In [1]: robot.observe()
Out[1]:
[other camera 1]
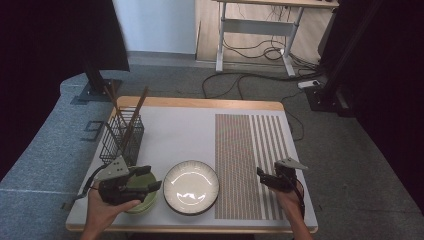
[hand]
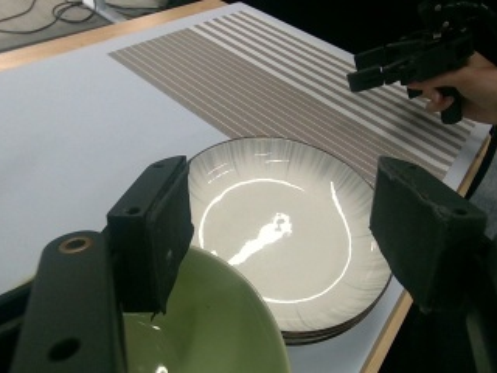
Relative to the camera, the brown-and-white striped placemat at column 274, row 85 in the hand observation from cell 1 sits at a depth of 474 mm.
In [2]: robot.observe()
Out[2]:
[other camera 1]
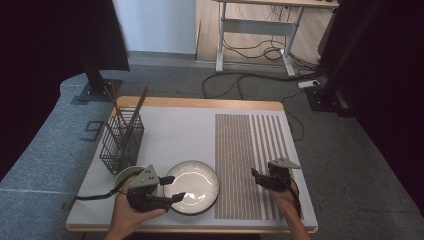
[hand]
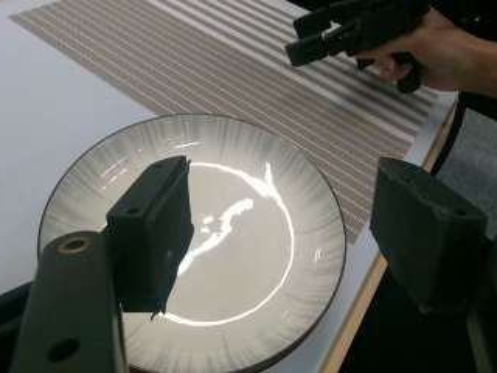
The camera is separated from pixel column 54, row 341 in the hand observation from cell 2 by 51 mm.
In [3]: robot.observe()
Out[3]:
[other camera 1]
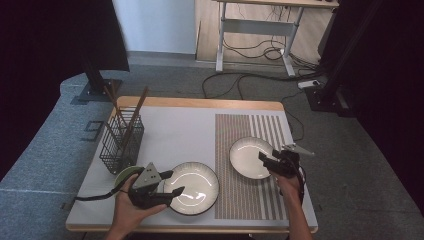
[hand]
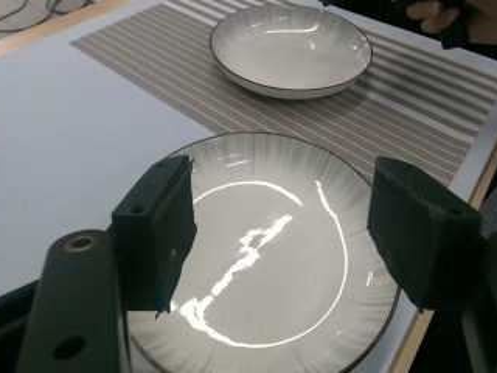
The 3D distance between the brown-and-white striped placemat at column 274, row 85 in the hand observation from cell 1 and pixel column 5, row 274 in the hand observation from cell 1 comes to 373 mm.
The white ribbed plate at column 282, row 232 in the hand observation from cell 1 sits 296 mm from the camera.
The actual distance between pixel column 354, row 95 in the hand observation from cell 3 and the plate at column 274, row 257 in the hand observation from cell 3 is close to 220 mm.
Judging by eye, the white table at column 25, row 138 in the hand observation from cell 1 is 350 mm from the camera.
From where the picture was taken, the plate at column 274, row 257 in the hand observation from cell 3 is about 235 mm away.
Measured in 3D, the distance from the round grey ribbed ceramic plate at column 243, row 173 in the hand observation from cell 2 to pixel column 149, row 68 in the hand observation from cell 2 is 181 mm.
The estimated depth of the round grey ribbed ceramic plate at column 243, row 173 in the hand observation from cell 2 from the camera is 273 mm.
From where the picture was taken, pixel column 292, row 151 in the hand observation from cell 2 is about 260 mm away.
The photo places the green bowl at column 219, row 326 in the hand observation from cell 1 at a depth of 167 mm.
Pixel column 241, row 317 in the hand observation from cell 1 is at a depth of 157 mm.
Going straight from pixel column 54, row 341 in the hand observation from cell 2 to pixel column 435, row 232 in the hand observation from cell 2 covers 76 mm.
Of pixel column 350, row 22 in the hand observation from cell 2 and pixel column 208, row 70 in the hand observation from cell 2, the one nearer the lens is pixel column 350, row 22 in the hand observation from cell 2.
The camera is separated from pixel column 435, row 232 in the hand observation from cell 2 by 74 mm.
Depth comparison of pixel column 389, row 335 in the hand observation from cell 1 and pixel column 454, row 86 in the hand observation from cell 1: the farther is pixel column 454, row 86 in the hand observation from cell 1.
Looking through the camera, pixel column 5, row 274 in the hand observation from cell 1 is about 255 mm away.
